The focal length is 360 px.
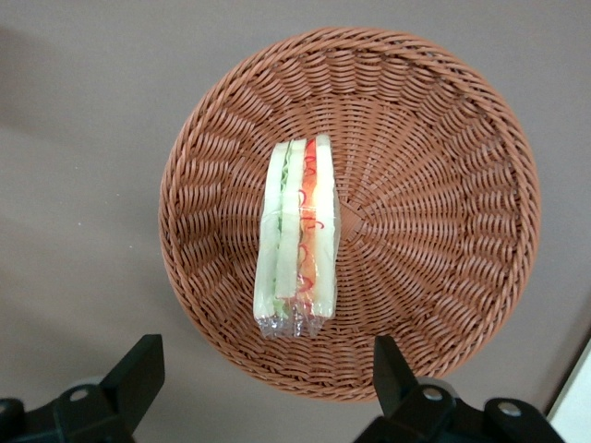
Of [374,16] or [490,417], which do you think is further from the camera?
[374,16]

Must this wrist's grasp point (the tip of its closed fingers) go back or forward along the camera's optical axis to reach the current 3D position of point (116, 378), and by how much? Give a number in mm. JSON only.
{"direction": "back", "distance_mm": 50}

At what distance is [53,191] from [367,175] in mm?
293

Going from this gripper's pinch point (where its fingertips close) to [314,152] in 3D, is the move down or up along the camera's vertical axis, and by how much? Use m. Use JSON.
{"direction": "up", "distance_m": 0.107}

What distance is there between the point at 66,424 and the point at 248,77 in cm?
23.6

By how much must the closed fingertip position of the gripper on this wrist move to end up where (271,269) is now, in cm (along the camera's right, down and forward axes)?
(-0.4, -2.6, 5.8)

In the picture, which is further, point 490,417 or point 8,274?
point 8,274

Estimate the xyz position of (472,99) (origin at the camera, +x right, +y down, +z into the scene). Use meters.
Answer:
(0.126, -0.092, 0.258)

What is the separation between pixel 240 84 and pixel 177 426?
0.338 m

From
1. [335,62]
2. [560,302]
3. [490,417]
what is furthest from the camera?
[560,302]

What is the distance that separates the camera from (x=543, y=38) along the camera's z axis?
11.94 inches

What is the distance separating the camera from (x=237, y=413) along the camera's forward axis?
0.362m

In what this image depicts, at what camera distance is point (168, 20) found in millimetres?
311

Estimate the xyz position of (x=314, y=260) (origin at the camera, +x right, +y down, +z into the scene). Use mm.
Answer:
(10, 21, 223)

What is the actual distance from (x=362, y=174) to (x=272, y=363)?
17.9cm

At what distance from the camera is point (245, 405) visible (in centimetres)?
36.1

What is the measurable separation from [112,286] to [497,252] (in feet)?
1.145

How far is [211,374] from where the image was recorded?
357mm

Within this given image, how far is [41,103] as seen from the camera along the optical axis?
0.324 m

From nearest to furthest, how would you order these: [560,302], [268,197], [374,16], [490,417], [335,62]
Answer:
[490,417]
[268,197]
[335,62]
[374,16]
[560,302]

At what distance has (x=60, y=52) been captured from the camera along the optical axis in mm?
317

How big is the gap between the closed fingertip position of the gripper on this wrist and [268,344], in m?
0.162

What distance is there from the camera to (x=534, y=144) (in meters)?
0.316

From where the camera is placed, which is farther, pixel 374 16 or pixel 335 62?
pixel 374 16

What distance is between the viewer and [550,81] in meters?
0.308

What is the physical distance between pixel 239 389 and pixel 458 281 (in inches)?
9.26

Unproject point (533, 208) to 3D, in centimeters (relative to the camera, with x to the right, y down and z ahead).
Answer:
(17.5, -1.4, 26.5)
